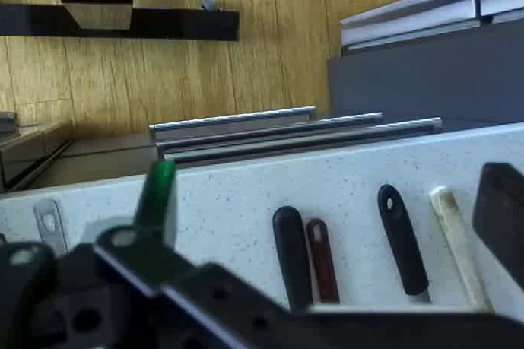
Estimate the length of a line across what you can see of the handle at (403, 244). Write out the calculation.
Real size ≈ 11.8 cm
Edge pixels: (384, 185), (420, 293)
Size in the image = √((420 - 384)² + (293 - 185)²) = 114 px
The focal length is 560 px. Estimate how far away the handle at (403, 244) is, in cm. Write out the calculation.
Depth = focal length · real size / size in the image = 560 · 11.8 / 114 = 58.0 cm
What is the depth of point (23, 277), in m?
0.104
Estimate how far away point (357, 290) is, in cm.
58.3
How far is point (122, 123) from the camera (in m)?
1.381
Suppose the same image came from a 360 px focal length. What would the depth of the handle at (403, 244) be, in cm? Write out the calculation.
Depth = focal length · real size / size in the image = 360 · 11.8 / 114 = 37.3 cm
